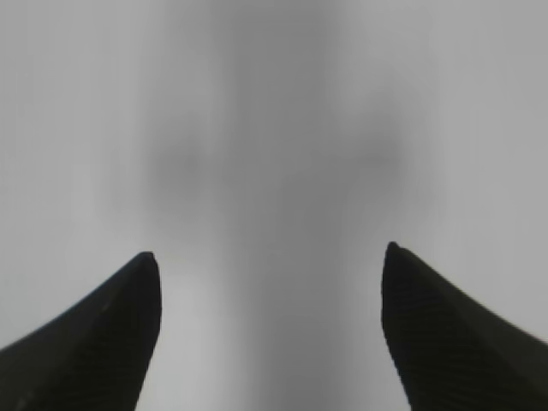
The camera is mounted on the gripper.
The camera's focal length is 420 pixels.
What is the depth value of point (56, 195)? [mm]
~189 millimetres
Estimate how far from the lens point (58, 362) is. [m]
~0.069 metres
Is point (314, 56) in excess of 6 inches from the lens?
yes
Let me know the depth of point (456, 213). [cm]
~20.6 centimetres
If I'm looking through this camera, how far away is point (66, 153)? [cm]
~18.9 centimetres
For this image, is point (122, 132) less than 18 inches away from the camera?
yes
